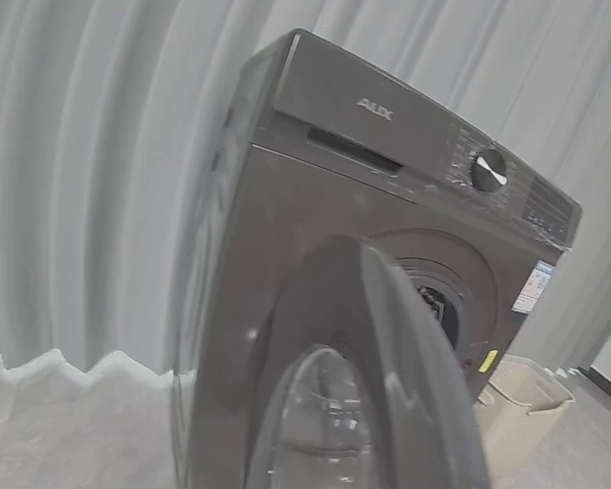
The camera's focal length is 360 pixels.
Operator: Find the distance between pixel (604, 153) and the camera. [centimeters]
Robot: Pixel (604, 153) sits about 122.6 centimeters away.
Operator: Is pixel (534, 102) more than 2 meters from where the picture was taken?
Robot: no
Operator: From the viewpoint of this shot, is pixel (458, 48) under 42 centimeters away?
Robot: no
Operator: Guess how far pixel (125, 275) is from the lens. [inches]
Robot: Maybe 36.1 inches.
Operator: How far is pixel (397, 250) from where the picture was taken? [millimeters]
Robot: 481 millimeters.
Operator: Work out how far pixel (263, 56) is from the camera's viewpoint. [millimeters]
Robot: 465 millimeters.
